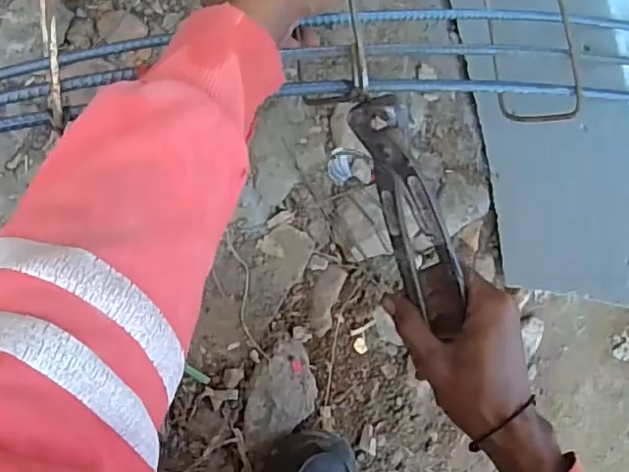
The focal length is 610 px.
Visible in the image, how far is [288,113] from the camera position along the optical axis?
22.28 inches

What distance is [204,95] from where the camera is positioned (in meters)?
0.243

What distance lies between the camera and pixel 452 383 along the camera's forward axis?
39.1 centimetres

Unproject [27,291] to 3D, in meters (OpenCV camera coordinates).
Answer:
(-0.095, 0.017, 0.185)

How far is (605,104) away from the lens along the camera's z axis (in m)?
0.532

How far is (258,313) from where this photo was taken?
0.562 metres

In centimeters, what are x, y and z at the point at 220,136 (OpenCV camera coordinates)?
(-3.8, -4.2, 25.2)

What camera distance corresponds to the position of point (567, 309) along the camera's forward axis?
2.668ft

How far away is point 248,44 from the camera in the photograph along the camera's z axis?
27.6 centimetres

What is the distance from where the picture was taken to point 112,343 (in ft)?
0.642

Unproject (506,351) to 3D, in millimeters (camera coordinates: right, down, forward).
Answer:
(129, 69, 378)

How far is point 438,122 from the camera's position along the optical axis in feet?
2.167
